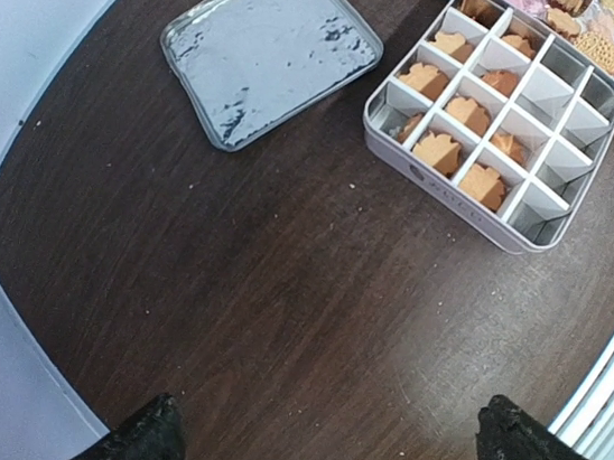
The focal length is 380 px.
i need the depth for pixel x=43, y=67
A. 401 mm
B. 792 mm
A
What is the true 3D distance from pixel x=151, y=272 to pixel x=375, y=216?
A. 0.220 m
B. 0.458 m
A
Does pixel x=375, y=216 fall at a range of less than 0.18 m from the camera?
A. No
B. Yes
A
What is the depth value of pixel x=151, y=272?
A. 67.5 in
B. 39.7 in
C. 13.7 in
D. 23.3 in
C
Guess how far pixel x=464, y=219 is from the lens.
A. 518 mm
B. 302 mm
B
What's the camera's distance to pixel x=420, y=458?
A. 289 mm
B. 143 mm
A
